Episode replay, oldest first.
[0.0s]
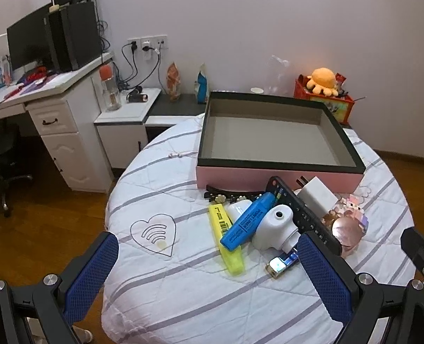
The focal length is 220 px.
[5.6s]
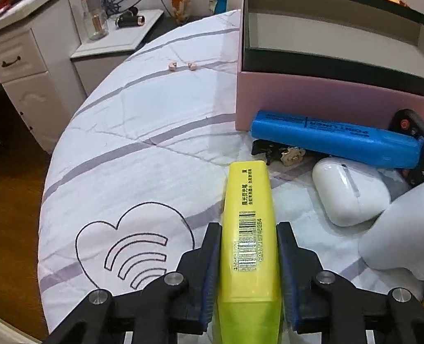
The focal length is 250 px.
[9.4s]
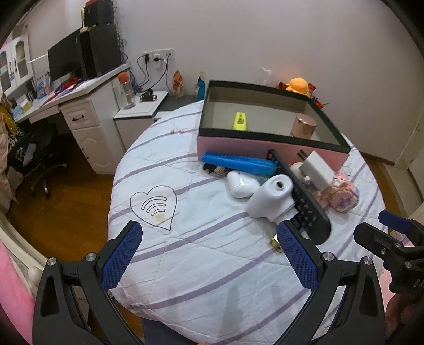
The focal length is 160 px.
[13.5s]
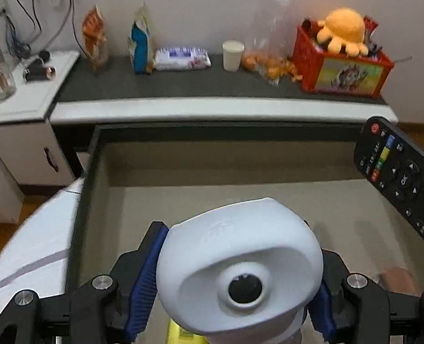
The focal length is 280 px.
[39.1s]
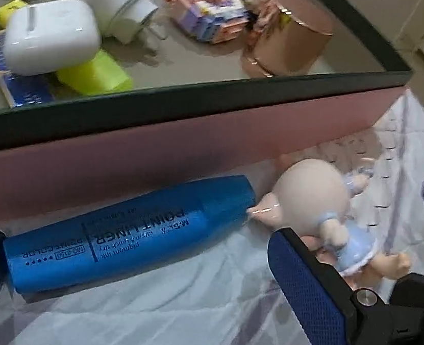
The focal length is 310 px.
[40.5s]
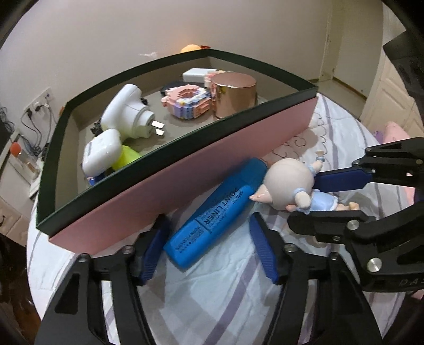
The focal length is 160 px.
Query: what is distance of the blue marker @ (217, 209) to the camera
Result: Estimated at 10.8 centimetres.
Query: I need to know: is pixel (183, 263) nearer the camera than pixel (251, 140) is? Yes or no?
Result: Yes.
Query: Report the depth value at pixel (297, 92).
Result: 11.9 centimetres or so.
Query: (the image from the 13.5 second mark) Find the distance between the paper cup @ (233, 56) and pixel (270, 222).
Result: Straight line: 91.2 centimetres.
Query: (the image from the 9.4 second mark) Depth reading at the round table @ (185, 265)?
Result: Estimated at 15.6 centimetres.
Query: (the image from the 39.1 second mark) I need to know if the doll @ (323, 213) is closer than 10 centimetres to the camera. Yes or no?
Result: No.
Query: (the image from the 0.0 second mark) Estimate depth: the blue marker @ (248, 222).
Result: It's 26.6 centimetres away.
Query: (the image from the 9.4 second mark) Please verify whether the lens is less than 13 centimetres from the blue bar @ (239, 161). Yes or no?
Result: No.
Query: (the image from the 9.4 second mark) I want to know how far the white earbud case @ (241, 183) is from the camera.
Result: 21.3 centimetres, roughly.
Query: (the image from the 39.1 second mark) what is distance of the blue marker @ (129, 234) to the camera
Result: 10.6 centimetres, roughly.
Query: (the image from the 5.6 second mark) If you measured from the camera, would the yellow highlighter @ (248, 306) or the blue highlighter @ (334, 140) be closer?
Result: Going with the yellow highlighter.
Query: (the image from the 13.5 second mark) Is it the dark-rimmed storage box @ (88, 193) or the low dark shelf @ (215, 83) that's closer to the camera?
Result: The dark-rimmed storage box is the nearer one.
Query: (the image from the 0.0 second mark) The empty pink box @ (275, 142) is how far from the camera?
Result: Depth: 42.8 centimetres.
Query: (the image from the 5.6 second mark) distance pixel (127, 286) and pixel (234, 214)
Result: Around 6.4 centimetres, point to point.
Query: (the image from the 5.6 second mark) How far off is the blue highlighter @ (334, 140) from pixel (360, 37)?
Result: Roughly 23.3 centimetres.
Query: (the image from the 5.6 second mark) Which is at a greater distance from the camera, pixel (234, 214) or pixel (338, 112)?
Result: Pixel (338, 112) is deeper.
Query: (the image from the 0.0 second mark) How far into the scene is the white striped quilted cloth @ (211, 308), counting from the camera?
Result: About 21.2 centimetres.
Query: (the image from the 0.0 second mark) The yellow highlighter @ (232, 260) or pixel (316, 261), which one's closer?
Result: Pixel (316, 261) is closer to the camera.
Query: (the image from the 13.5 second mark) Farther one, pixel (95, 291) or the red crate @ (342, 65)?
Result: The red crate @ (342, 65) sits farther back.
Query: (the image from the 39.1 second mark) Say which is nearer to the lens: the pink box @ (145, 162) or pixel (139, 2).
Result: I'd say the pink box @ (145, 162).
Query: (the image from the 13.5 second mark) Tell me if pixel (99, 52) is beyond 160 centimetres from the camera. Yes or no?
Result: No.
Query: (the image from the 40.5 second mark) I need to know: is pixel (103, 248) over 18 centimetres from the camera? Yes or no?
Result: No.
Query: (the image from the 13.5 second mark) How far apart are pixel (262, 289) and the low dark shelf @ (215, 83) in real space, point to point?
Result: I get 86.4 centimetres.
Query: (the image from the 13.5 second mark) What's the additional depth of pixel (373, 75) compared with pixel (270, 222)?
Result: Something like 75.1 centimetres.
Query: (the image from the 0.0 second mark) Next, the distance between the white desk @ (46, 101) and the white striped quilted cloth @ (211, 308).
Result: Best guess: 107.3 centimetres.
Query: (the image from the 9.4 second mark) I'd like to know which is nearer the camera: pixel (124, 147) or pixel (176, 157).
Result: It's pixel (176, 157).
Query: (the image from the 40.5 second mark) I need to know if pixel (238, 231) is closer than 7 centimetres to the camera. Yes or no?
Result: No.
